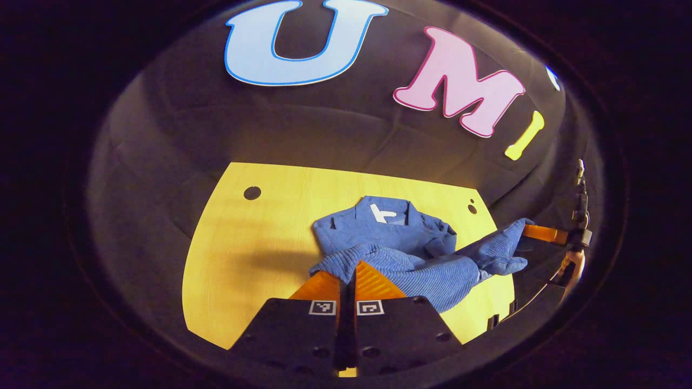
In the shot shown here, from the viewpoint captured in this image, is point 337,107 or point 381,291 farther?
point 337,107

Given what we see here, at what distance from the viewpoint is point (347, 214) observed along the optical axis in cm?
46.1

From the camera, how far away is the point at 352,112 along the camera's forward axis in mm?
356

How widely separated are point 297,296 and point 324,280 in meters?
0.024

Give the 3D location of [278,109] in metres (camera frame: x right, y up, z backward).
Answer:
(-0.155, 0.234, -0.329)

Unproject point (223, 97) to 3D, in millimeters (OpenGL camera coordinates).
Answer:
(-287, 269, -256)

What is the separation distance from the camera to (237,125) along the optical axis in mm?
340

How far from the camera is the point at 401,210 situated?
0.518m

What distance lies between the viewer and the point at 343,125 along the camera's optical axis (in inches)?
15.33

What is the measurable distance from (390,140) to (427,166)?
0.676 feet

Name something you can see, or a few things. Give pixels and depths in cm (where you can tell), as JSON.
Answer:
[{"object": "blue garment", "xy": [389, 238], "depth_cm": 44.3}, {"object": "counter", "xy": [254, 254]}]

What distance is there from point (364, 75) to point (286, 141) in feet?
0.897

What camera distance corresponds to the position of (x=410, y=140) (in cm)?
44.4

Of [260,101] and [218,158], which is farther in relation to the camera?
[218,158]

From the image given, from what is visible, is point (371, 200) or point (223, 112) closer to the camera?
point (223, 112)

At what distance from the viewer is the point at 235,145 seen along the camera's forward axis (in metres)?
0.401

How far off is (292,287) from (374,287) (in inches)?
12.38

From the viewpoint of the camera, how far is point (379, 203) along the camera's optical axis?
20.05 inches
